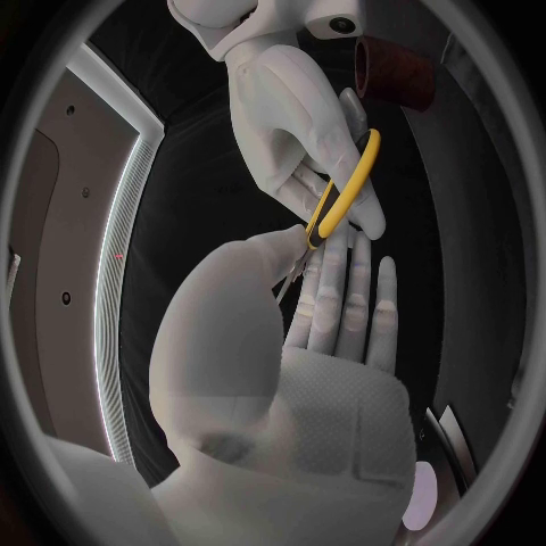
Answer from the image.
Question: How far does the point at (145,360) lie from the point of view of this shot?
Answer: 670 mm

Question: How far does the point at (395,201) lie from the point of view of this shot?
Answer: 446 mm

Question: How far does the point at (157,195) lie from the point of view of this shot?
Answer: 848 mm

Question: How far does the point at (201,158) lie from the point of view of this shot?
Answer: 762 mm

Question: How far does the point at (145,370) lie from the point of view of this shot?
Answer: 659 mm

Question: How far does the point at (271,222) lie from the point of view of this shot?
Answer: 562 mm

